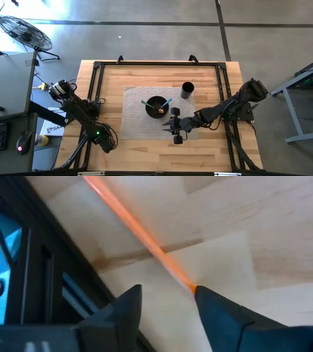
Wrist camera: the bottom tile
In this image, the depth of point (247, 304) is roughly 11.8 centimetres.
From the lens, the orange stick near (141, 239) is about 10.6 centimetres away.
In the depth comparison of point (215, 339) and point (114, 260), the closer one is point (215, 339).
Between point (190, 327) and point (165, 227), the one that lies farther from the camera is point (190, 327).
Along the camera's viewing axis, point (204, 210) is 8.6 centimetres out.
